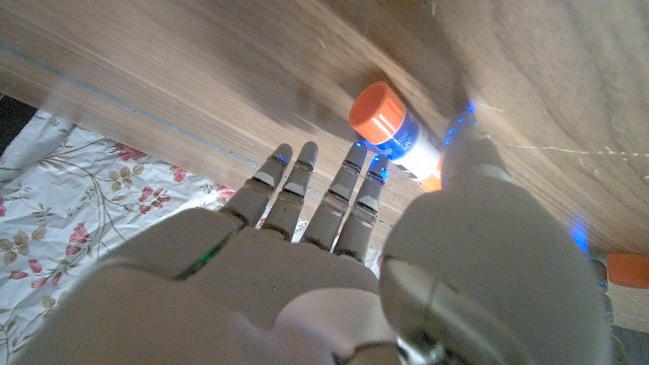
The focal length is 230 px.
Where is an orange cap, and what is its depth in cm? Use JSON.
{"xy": [377, 113], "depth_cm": 11.0}
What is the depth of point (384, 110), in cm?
11.0
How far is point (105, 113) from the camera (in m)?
0.311
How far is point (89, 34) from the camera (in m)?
0.166
